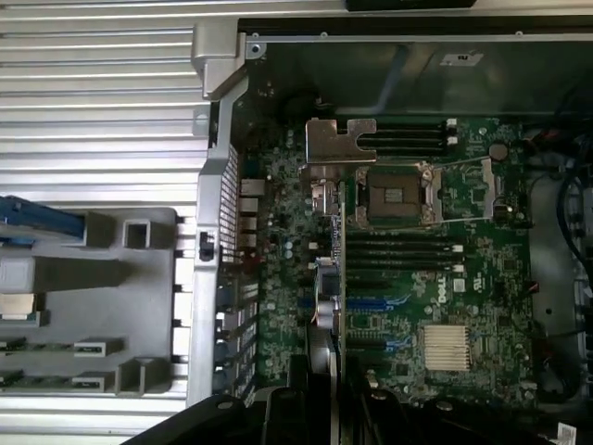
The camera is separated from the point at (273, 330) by 38.6 centimeters.
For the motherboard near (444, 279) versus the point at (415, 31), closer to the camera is the point at (415, 31).
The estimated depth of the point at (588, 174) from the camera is 37.6 centimeters.
